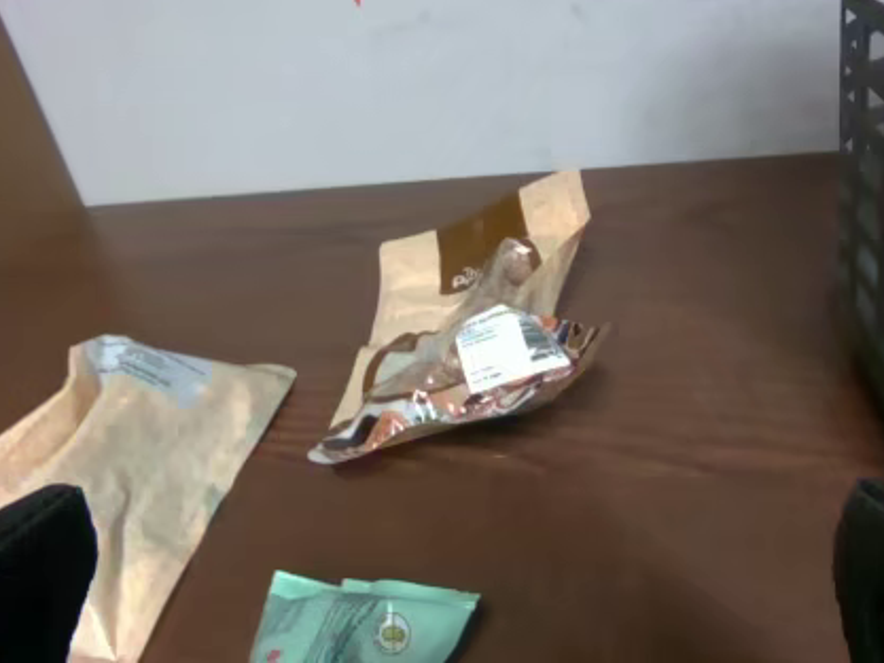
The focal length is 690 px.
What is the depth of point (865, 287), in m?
0.323
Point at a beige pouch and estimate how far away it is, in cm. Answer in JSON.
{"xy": [145, 433], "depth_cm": 34.8}
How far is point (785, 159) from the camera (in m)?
0.561
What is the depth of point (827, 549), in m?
0.266
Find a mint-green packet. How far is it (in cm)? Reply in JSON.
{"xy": [361, 621], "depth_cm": 23.2}
